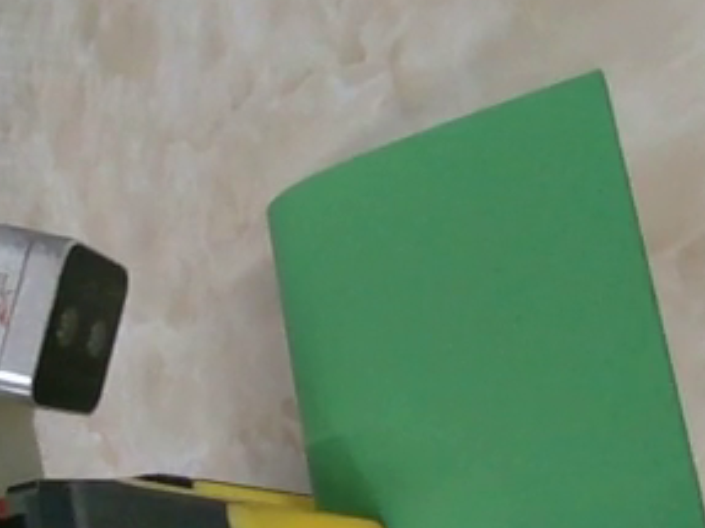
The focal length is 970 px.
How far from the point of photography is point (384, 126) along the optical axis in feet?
0.915

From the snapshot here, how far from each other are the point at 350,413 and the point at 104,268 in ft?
0.253

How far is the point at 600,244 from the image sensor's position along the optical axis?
20.3cm

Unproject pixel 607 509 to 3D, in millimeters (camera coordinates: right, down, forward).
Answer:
(53, 50, 193)

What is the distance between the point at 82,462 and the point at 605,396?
38.1 cm

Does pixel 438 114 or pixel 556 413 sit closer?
pixel 556 413

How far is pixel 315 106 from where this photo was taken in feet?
1.020

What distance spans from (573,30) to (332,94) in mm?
101

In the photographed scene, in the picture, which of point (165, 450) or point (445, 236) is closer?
point (445, 236)

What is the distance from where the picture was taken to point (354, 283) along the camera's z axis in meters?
0.249

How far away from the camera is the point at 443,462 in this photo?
0.746ft

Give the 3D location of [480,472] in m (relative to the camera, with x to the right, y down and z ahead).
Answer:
(0.029, 0.047, 0.214)

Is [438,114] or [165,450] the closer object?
[438,114]

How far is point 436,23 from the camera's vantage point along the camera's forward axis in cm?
26.0

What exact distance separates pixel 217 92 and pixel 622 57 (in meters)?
0.199

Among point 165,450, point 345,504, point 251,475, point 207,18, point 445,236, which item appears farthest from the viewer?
point 165,450

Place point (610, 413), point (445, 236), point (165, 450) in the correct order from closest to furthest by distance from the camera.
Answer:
point (610, 413) < point (445, 236) < point (165, 450)

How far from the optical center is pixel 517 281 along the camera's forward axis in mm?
212

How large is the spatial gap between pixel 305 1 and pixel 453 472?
0.542 feet

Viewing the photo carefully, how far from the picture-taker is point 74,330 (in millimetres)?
252

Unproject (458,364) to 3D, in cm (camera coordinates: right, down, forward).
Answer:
(2.4, 2.3, 21.9)

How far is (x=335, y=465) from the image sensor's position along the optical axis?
9.94 inches

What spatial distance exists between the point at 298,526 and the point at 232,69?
0.204 meters
